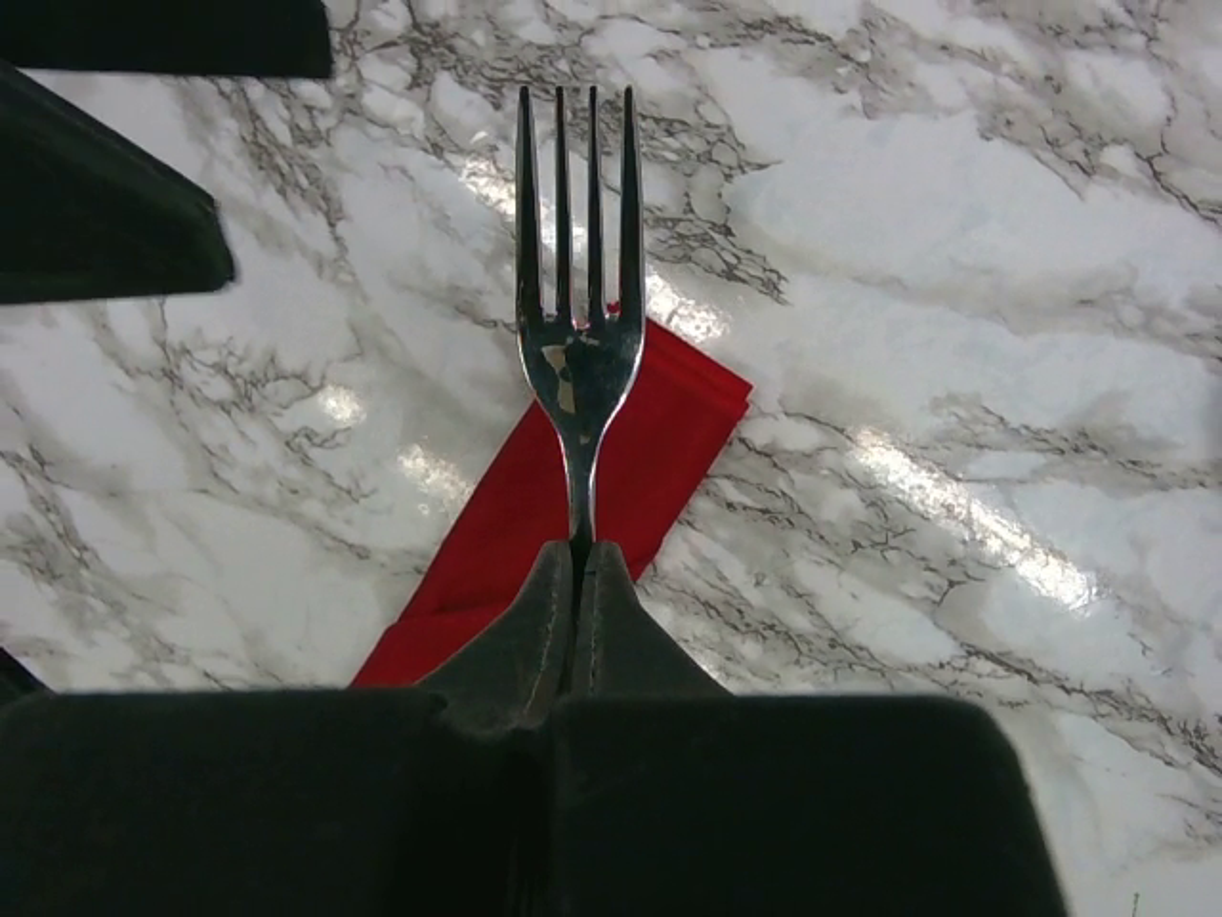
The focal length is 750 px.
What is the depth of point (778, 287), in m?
0.314
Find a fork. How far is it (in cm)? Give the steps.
Location: (579, 363)
Opposite edges: (520, 343), (642, 343)
Size in the image = 642 − 520 = 122 px
Real size ≈ 2.2 cm
Depth = focal length × real size ÷ size in the image = 750 × 2.2 ÷ 122 = 13.5 cm
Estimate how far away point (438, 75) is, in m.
0.334
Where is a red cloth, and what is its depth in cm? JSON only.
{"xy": [684, 405], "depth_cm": 30.7}
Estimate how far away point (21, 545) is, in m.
0.393
